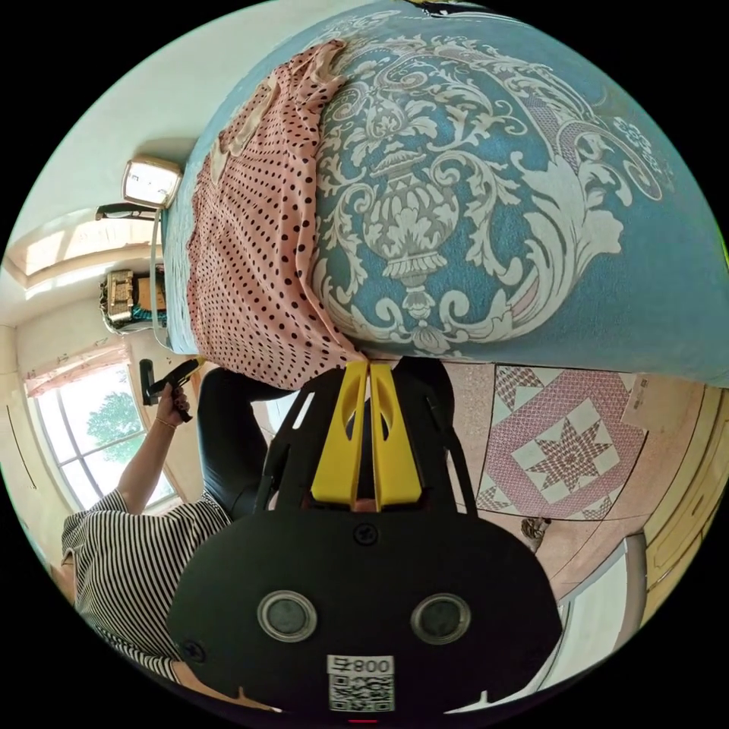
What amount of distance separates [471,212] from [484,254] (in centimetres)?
3.1

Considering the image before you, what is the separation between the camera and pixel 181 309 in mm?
651

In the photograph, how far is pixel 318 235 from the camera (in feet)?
0.590

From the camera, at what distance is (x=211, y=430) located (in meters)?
0.445

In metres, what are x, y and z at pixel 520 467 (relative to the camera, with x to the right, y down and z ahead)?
(0.603, 0.378, 0.657)

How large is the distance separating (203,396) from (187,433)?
3.603 meters

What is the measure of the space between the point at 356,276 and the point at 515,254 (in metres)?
0.121

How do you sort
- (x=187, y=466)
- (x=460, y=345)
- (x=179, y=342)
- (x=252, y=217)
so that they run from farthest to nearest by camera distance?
1. (x=187, y=466)
2. (x=179, y=342)
3. (x=252, y=217)
4. (x=460, y=345)

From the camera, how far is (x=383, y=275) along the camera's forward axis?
0.154 m

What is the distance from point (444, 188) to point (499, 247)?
0.059m

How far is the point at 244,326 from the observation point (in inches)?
11.89

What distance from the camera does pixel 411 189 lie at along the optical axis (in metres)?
0.125

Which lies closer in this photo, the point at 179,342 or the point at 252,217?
the point at 252,217

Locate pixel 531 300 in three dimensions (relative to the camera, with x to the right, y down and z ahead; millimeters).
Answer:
(101, -44, 104)

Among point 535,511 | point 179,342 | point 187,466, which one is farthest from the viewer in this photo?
point 187,466

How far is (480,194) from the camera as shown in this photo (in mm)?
100

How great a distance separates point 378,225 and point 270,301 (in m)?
0.163

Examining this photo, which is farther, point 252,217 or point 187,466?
point 187,466

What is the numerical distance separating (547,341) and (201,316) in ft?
2.032

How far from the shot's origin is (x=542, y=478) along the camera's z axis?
1.995ft

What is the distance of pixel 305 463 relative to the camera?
67 mm

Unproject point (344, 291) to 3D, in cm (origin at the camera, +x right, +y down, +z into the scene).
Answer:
(-2.0, -7.0, 17.8)

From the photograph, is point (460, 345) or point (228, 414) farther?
point (228, 414)
